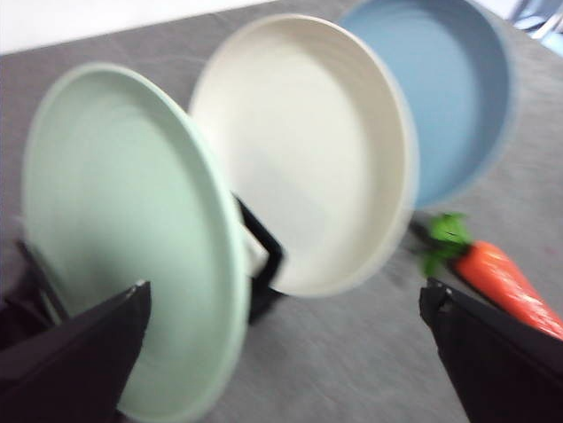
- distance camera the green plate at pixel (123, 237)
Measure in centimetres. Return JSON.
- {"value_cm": 25.3}
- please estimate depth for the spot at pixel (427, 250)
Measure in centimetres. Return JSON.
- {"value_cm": 41.7}
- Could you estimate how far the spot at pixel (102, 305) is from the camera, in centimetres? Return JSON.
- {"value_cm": 11.3}
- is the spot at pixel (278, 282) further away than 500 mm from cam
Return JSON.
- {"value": false}
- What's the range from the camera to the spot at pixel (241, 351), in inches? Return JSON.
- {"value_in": 12.6}
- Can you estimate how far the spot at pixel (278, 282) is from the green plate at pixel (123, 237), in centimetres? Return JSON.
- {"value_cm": 12.8}
